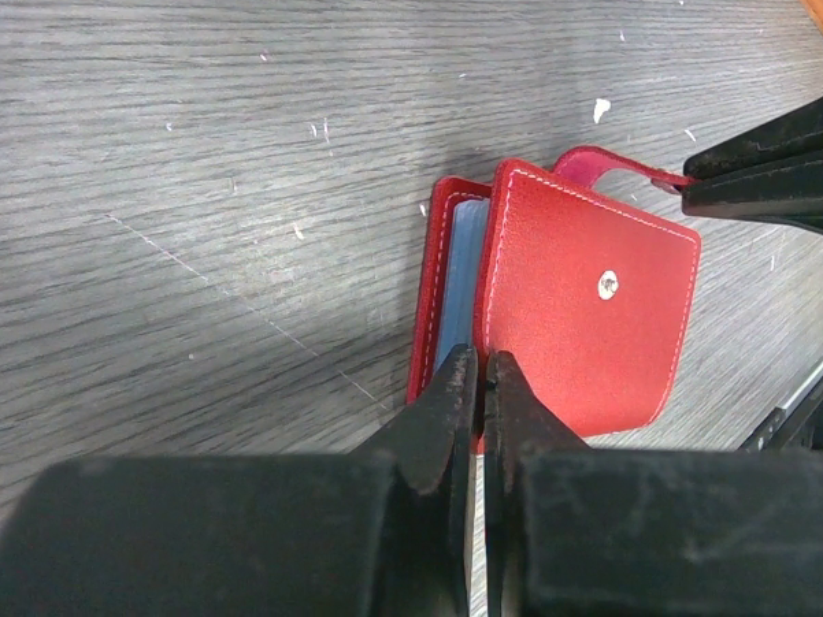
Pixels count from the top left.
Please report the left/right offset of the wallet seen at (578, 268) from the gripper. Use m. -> right 0.03 meters
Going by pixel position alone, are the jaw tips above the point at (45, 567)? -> yes
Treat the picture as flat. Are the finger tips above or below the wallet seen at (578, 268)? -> below
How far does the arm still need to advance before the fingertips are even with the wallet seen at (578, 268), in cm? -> 3 centimeters
